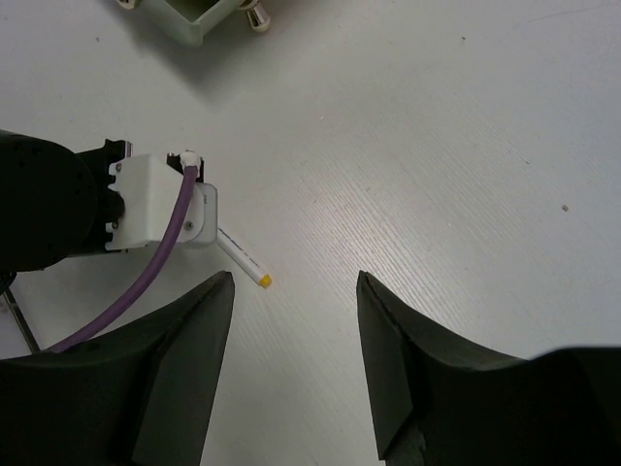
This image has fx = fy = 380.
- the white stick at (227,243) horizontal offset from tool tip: left 7 cm
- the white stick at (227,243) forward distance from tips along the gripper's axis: 14 cm
